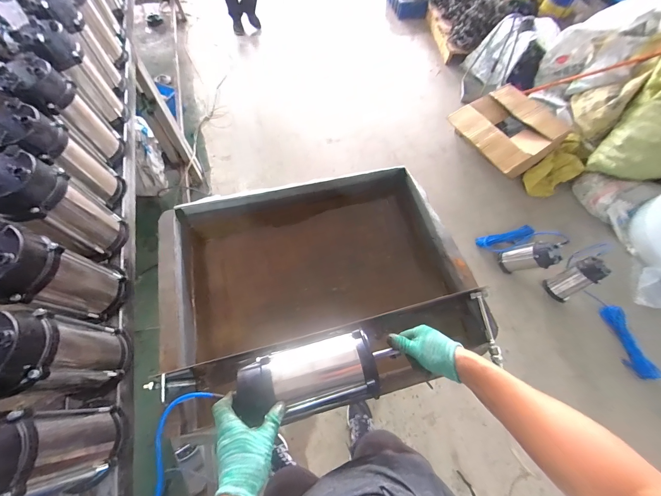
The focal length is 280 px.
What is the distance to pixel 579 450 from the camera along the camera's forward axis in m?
0.340

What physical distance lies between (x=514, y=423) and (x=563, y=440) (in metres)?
0.057

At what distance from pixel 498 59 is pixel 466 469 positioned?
7.779 ft

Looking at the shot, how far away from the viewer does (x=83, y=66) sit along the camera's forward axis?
748 millimetres

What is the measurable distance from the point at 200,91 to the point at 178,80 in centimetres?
27.8

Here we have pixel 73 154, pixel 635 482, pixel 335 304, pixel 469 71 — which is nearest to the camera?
pixel 635 482

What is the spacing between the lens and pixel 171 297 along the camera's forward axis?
663mm

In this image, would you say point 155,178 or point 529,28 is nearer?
point 155,178

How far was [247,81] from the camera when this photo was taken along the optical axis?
209.8 cm

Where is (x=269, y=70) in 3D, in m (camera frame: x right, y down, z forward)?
(-0.473, -1.368, 2.161)

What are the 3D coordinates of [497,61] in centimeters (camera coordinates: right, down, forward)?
(114.5, -127.8, 191.3)

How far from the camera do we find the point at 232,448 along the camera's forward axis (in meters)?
0.411

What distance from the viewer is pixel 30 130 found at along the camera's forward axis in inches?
21.56

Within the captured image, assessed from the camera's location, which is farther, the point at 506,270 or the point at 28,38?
the point at 506,270

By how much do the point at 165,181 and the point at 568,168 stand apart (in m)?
2.310

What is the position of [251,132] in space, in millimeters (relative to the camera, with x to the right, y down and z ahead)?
(-548, -797, 1930)

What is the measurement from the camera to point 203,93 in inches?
79.25

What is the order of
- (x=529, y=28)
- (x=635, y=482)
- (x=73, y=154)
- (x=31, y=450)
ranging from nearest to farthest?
(x=635, y=482) < (x=31, y=450) < (x=73, y=154) < (x=529, y=28)

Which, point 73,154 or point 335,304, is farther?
point 335,304

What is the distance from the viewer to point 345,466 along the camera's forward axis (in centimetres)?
49.9

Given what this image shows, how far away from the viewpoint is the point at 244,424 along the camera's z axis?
441mm

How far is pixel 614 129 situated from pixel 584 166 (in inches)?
8.19

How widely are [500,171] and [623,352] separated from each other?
1067 mm
